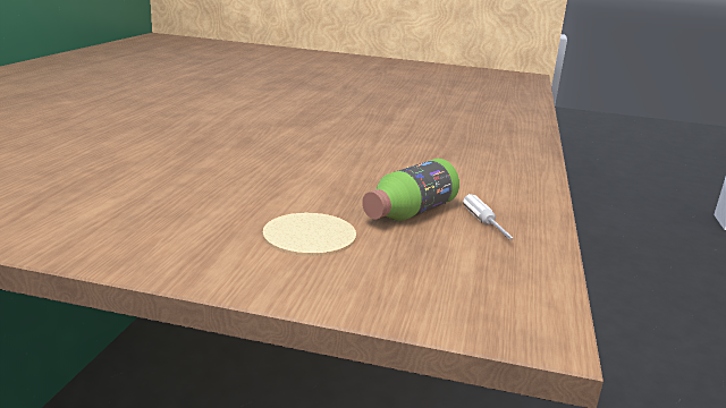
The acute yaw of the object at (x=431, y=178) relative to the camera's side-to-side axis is 47°.
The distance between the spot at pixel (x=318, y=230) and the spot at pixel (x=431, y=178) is 14 cm.
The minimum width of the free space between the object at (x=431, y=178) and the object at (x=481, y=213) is 1 cm.
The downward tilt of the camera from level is 23°.
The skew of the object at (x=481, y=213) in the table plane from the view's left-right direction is 74°.
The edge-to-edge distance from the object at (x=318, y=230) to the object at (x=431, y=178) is 2 cm.
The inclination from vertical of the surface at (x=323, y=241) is 90°.
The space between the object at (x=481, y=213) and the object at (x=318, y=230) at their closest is 15 cm.
